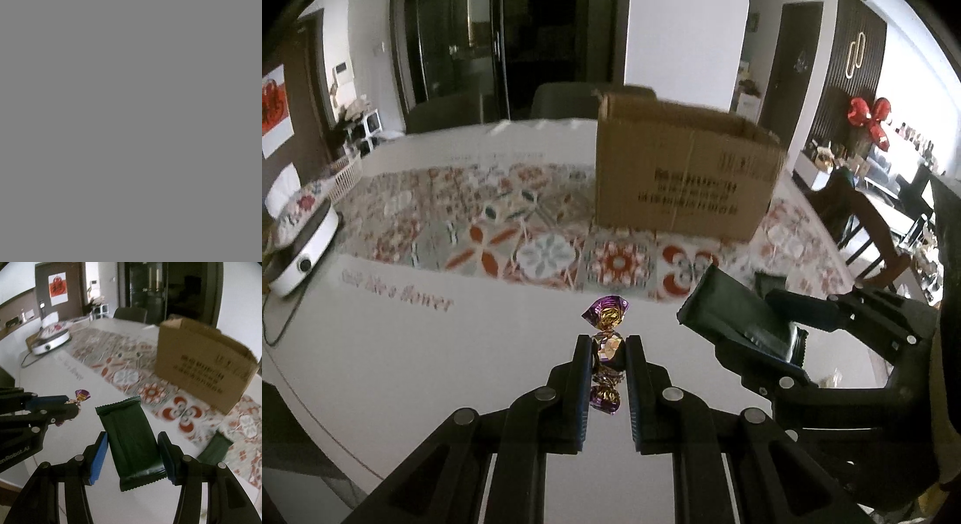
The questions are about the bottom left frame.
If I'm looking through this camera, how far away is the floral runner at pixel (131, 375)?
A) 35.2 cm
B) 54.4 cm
A
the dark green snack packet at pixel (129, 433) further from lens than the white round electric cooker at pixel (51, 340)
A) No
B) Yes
A
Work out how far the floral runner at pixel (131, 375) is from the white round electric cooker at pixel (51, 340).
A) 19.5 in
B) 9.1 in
A
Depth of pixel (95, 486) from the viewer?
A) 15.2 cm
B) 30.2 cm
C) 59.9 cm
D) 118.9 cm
A
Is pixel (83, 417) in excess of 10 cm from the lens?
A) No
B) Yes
B
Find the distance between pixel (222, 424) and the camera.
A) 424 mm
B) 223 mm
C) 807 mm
B
